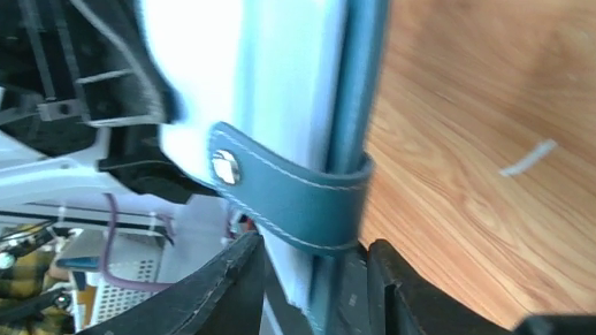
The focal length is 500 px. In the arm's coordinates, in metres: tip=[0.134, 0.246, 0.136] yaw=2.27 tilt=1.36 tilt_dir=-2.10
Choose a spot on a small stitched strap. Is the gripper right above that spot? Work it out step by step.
Small stitched strap: pixel (307, 203)
Going straight down, the gripper lands at: (572, 270)
Offset right in the picture ≈ 0.016 m, after correcting for the viewing angle (in raw pixels, the point is left of the landing spot)
Offset up in the picture ≈ 0.007 m
Picture right, in the arm's axes = (cos(yaw), sin(yaw)) = (cos(2.27), sin(2.27)) = (-0.644, 0.765)
Picture up, in the arm's axes = (-sin(yaw), cos(yaw)) = (-0.765, -0.644)
Move = offset right × picture right + offset up × picture up = 0.016 × (-0.644, 0.765) + 0.007 × (-0.765, -0.644) = (-0.016, 0.008) m
Target = tip + move = (0.134, 0.246) + (-0.016, 0.008) = (0.118, 0.254) m
Length of the move = √((-0.016)² + 0.008²) = 0.018 m
Lined up (within 0.02 m)? 0.018 < 0.02, so yes
